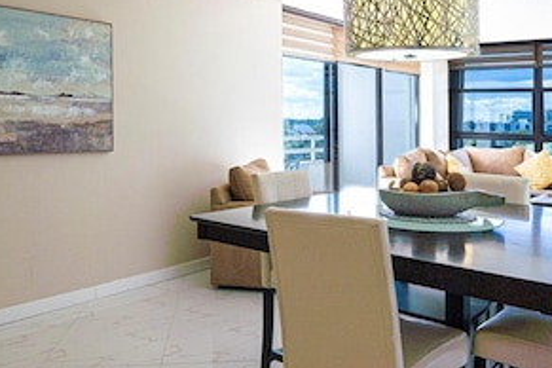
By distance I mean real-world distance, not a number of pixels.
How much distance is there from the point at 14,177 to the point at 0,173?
95 mm

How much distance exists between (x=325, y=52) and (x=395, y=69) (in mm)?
1913

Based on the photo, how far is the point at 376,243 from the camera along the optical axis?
5.46ft

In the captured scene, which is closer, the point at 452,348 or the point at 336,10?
the point at 452,348

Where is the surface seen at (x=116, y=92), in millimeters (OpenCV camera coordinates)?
(-1173, -664, 5025)

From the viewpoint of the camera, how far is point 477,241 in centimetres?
211

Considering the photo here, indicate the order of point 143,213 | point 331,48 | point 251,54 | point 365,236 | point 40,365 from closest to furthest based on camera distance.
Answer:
point 365,236
point 40,365
point 143,213
point 251,54
point 331,48

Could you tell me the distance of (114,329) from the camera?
4.10m

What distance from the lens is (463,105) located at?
9974 mm

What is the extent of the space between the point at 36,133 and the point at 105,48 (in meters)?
0.85

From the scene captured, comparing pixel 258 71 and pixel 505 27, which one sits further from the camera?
pixel 505 27

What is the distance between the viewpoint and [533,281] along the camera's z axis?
1.58 meters

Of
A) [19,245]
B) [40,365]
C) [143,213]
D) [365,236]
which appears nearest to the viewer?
[365,236]

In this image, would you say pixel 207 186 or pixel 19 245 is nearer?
pixel 19 245

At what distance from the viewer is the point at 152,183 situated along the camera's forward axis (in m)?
5.31

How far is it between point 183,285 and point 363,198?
227cm

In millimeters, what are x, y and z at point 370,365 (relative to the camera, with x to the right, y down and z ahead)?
(257, 490, 1738)

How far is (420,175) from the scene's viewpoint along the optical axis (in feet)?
8.40

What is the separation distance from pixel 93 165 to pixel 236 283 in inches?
53.1

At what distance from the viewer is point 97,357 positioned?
3.58 metres

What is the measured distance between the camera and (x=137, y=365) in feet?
11.3

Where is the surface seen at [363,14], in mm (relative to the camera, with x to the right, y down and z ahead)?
(334, -636, 2583)

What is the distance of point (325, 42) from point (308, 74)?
0.41 meters
